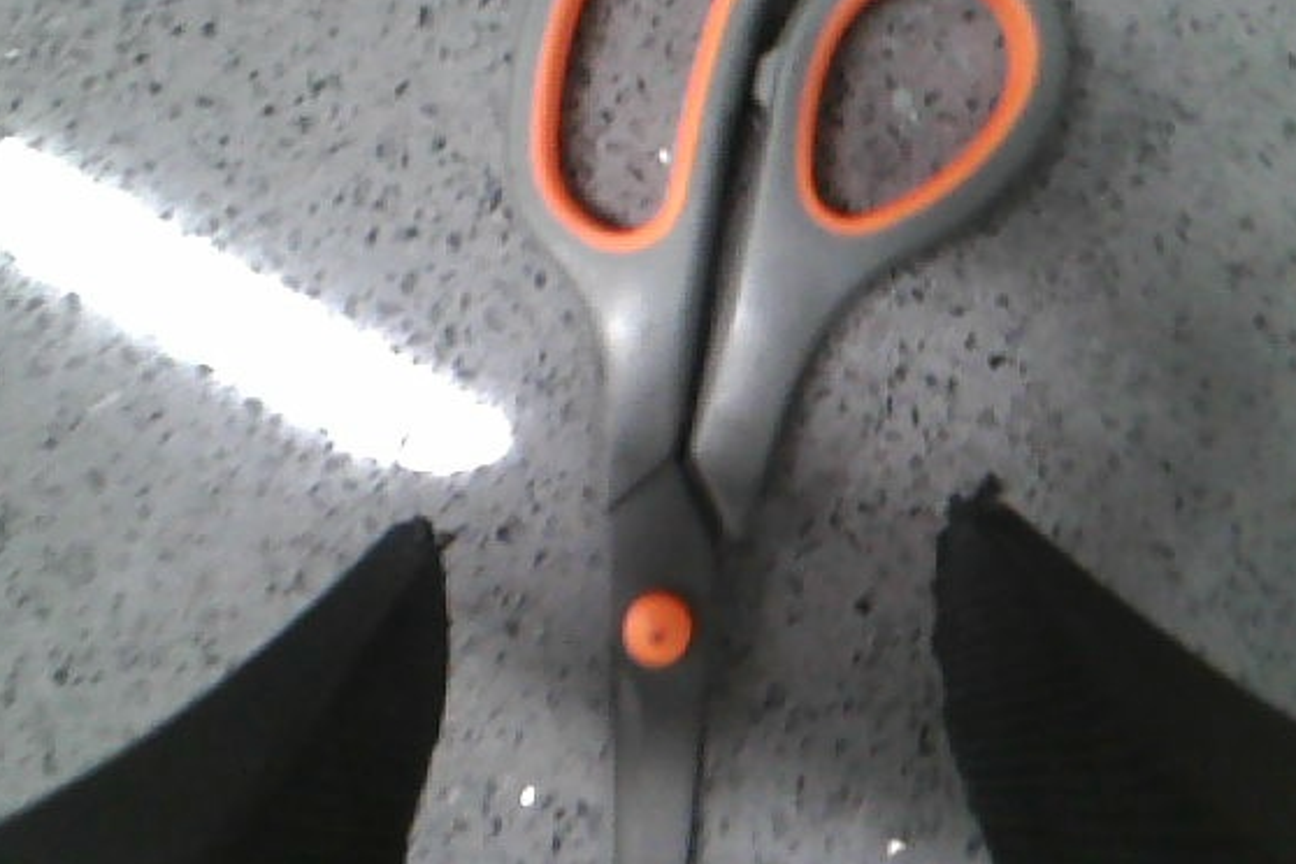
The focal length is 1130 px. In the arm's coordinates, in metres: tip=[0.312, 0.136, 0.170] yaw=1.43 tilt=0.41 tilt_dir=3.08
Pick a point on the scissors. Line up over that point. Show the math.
Scissors: at (704, 363)
Spot straight below the gripper: (716, 522)
Gap right in the picture ≈ -0.001 m
Gap up in the picture ≈ 0.023 m
Picture right, in the arm's axes = (cos(yaw), sin(yaw)) = (cos(1.43), sin(1.43)) = (0.140, 0.990)
Picture up, in the arm's axes = (-sin(yaw), cos(yaw)) = (-0.990, 0.140)
Move = gap right · picture right + gap up · picture up = -0.001 · (0.140, 0.990) + 0.023 · (-0.990, 0.140) = (-0.023, 0.002) m
New position = tip + move = (0.312, 0.136) + (-0.023, 0.002) = (0.289, 0.138) m
Length of the move = √((-0.023)² + 0.002²) = 0.023 m
Lined up already (within 0.02 m)? 0.023 ≥ 0.02, so no
